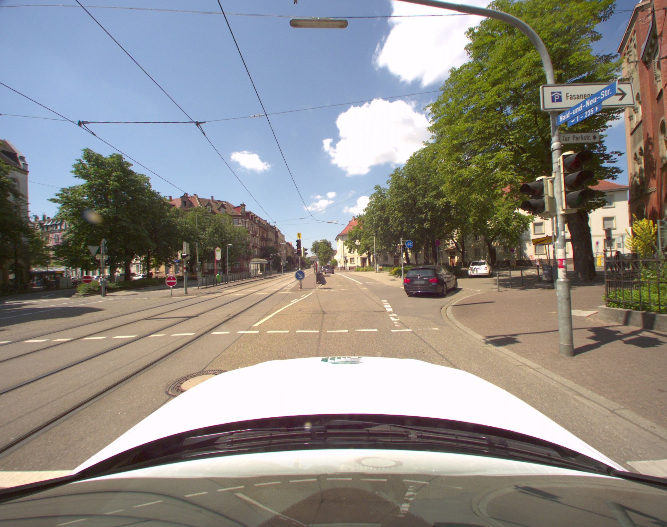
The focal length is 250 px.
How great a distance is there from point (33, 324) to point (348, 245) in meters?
58.2

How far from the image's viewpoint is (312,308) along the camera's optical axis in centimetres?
894

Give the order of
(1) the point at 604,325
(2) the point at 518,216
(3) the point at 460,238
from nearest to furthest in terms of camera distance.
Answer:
(1) the point at 604,325
(2) the point at 518,216
(3) the point at 460,238

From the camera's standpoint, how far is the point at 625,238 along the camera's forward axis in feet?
20.3

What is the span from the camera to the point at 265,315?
7846 mm

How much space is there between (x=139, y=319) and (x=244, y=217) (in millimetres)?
64492

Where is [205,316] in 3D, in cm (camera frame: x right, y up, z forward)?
(-442, -178, 833)

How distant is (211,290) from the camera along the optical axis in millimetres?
18794

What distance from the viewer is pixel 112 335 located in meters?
6.11

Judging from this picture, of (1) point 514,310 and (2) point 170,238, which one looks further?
(2) point 170,238

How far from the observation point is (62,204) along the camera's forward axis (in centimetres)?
2071

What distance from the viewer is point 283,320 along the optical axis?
7090mm

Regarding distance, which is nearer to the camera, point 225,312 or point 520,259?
point 225,312

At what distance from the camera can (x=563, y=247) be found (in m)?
4.01

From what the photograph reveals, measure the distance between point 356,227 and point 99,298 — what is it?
2078 inches

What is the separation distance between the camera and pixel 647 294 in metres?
5.83

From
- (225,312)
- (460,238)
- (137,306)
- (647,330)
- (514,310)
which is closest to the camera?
(647,330)

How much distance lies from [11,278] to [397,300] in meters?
48.2

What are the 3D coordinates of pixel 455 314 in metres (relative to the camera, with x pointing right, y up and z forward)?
(3.50, -1.54, 7.43)

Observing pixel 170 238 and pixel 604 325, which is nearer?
pixel 604 325

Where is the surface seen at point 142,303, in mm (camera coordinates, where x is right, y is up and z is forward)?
(-9904, -2083, 12626)

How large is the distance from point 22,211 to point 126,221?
61.9 feet

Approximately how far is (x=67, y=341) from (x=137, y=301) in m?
9.95
